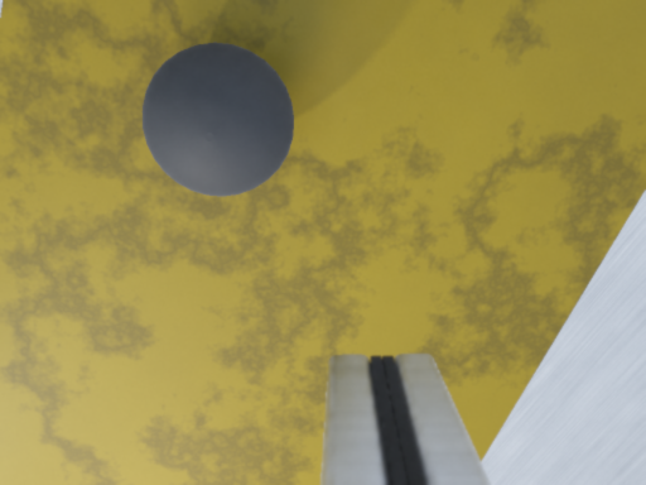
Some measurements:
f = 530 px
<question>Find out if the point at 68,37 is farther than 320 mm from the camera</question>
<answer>no</answer>
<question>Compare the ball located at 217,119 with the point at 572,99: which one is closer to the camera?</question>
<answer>That would be the ball located at 217,119.</answer>
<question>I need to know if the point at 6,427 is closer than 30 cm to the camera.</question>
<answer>yes</answer>
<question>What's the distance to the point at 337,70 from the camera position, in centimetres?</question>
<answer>Estimated at 17.1 cm.</answer>
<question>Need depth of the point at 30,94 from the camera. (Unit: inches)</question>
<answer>The depth is 6.6 in.</answer>
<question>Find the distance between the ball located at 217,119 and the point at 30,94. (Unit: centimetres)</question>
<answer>It's about 7.7 cm.</answer>
